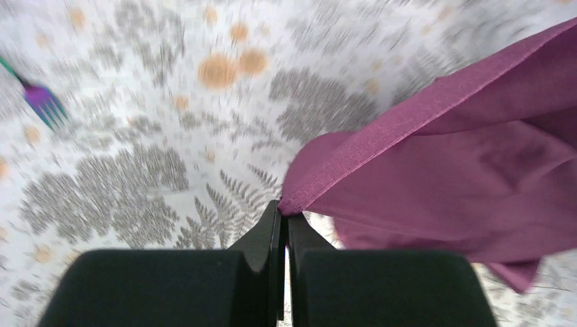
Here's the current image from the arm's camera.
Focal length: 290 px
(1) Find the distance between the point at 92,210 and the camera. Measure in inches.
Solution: Approximately 11.2in.
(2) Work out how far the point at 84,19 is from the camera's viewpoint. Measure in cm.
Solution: Close to 30.8cm.
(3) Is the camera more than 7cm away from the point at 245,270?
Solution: No.
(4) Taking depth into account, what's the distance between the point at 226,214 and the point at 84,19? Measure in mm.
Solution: About 256mm apart.
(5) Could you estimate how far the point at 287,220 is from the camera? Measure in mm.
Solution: Its depth is about 113mm.
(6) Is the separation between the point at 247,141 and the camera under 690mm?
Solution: Yes.
